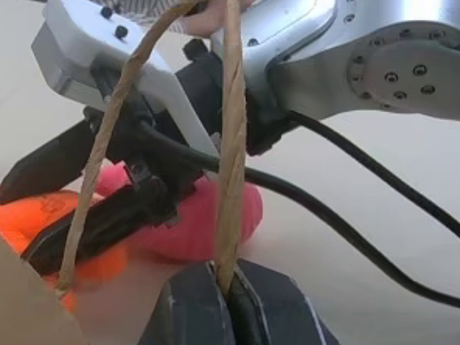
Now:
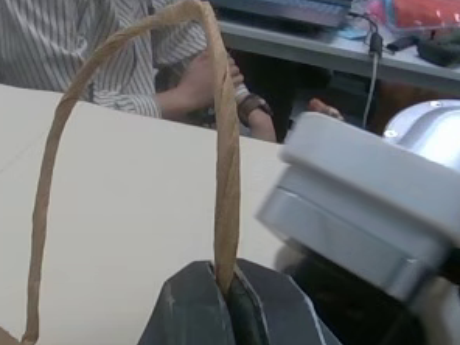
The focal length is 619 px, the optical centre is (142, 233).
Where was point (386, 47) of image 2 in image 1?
out of view
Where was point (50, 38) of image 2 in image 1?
out of view
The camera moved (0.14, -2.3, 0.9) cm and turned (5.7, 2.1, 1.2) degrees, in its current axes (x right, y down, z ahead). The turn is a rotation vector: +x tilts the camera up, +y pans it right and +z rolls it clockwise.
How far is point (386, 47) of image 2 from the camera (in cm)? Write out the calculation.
Same point in image 1: out of view, so can't triangulate
Depth by eye ≈ 109.0 cm
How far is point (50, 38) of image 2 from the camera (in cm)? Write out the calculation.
Same point in image 1: out of view, so can't triangulate
Depth by eye ≈ 102.5 cm
